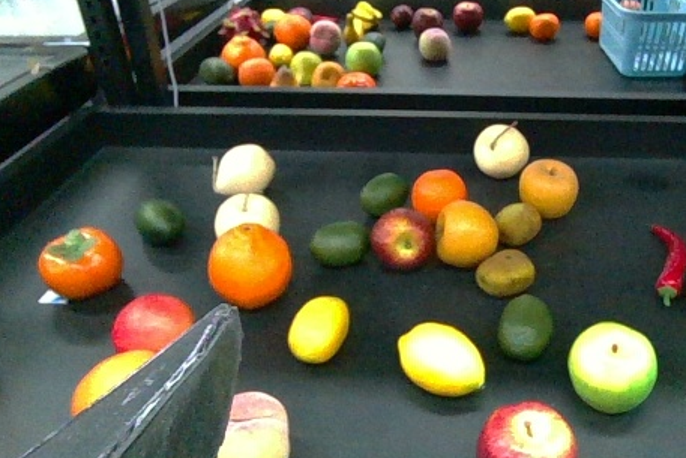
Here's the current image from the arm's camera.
Query: Set the gripper width for the green apple @ (613, 361): how wide is it? [cm] Roughly is fine. Format: JSON
Result: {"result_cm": 8}
Query: How wide is the lemon @ (442, 361), so I know how far to open the claw? [cm] Roughly is fine. Format: JSON
Result: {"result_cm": 8}
Query: which of the lemon @ (442, 361) and the red apple @ (526, 442) does the camera see from farther away
Format: JSON
Result: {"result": "lemon"}
Query: What's the range from the camera to the red chili? [cm] Roughly is fine. Format: JSON
Result: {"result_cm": 72}
